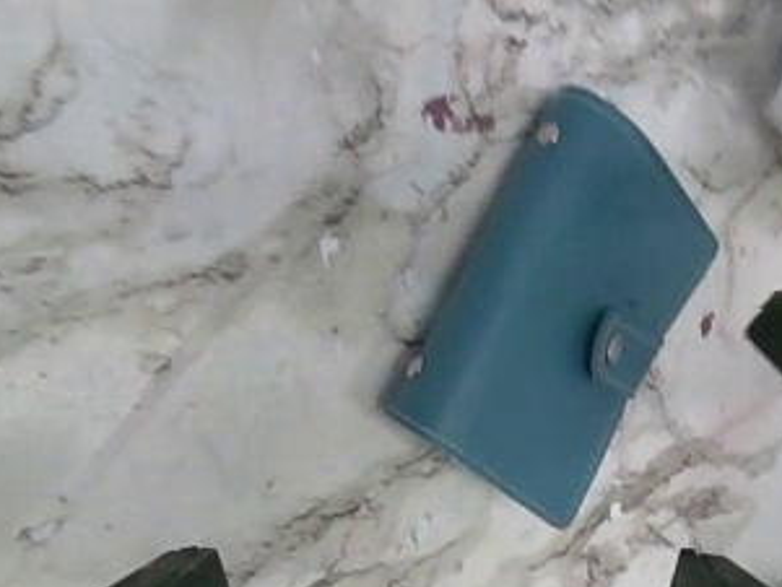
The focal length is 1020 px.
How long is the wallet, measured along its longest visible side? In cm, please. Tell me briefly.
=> It measures roughly 10.5 centimeters.
